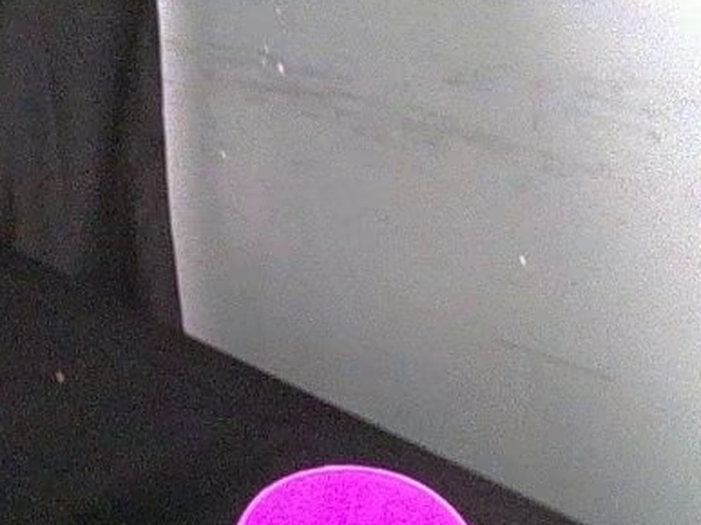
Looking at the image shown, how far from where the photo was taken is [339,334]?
2.827 ft

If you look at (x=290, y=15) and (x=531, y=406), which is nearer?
(x=531, y=406)

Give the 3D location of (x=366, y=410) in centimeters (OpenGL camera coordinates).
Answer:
(1.9, -18.1, -86.5)

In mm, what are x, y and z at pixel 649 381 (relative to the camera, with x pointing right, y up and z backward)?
(271, -109, -658)

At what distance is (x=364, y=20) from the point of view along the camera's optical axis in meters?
0.74

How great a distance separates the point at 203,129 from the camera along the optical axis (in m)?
0.91

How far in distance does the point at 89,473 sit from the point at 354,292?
47.1 cm

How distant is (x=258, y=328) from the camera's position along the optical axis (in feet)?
3.10

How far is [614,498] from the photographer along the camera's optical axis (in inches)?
27.74

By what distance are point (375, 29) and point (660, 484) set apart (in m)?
0.52

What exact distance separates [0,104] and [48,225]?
0.15m

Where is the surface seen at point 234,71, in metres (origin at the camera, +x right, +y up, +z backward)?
(-0.138, 0.225, -0.860)

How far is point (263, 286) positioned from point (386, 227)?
213 mm

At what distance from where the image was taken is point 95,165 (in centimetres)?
88.0

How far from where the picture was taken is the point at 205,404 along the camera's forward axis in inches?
18.49

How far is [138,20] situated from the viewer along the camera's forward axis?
827mm

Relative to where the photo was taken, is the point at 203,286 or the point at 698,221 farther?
the point at 203,286

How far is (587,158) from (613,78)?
0.07 metres

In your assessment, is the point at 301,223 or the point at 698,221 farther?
the point at 301,223

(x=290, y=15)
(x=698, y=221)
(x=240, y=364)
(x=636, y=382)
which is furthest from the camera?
(x=290, y=15)

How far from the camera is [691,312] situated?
62.5 cm

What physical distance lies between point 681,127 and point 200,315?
0.66m

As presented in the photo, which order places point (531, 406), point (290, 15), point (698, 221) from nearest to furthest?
point (698, 221) → point (531, 406) → point (290, 15)
